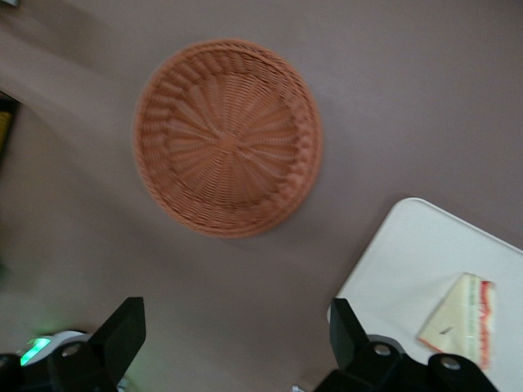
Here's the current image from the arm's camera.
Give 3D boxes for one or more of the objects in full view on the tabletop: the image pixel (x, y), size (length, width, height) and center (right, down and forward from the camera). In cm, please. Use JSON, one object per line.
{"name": "round wicker basket", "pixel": [228, 135], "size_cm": [28.1, 28.0, 6.0], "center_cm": [-5.2, -8.4, 50.0]}

